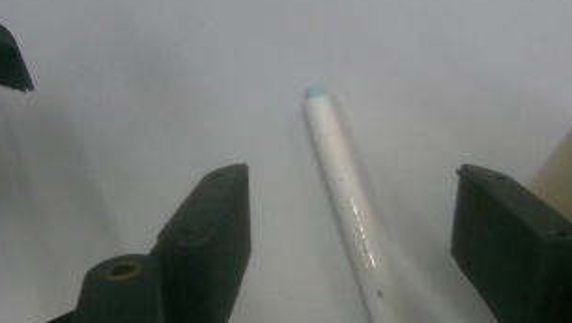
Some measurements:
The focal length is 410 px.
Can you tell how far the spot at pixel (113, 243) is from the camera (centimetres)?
18.8 centimetres from the camera.
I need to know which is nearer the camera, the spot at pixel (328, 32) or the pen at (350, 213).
The nearer one is the pen at (350, 213).
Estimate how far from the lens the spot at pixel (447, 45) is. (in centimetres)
Roughly 20.0 centimetres.
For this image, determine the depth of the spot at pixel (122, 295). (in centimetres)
Roughly 6.2 centimetres.
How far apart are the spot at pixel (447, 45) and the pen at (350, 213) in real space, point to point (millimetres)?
Straight line: 105 millimetres.
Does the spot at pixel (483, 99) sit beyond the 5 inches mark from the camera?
yes
